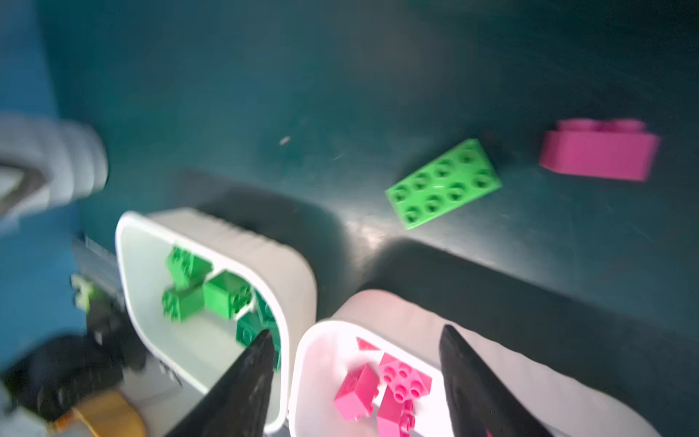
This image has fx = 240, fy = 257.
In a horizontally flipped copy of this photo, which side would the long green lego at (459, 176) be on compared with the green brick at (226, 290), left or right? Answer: left
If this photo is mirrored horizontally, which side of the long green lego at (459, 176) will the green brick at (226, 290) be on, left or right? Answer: right
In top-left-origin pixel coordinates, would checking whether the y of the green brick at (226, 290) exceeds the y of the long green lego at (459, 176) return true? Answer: yes
